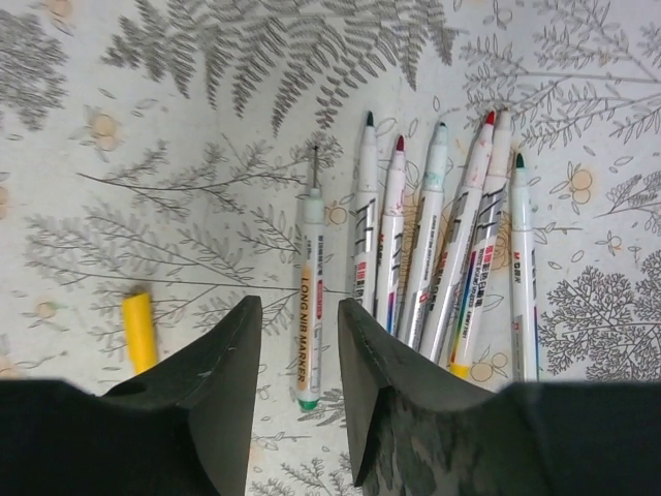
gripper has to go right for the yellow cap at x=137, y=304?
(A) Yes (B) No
B
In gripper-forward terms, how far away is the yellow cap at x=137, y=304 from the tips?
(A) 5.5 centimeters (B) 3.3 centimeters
B
